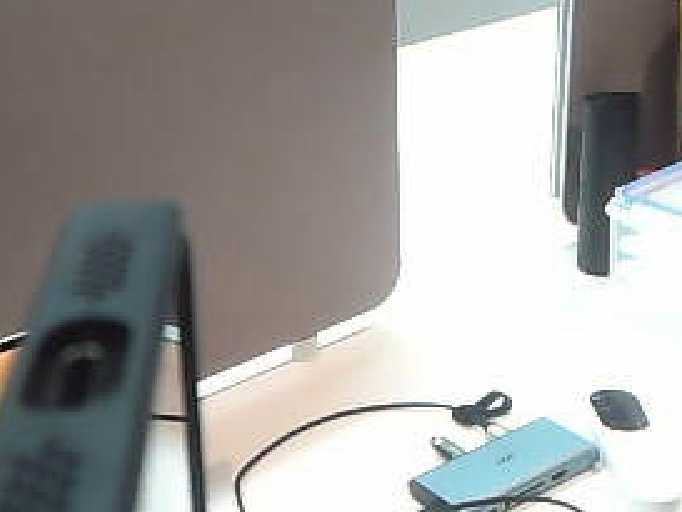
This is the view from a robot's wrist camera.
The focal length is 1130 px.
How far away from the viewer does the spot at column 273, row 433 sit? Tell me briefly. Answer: Somewhere near 83.2cm.
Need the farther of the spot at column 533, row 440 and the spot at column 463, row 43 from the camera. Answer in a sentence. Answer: The spot at column 463, row 43 is the more distant one.
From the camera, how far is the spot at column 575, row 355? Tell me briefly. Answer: Estimated at 92.2cm.
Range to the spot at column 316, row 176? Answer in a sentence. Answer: I'd say 87.3cm.
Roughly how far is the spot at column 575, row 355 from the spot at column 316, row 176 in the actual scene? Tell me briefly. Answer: Somewhere around 25.5cm.
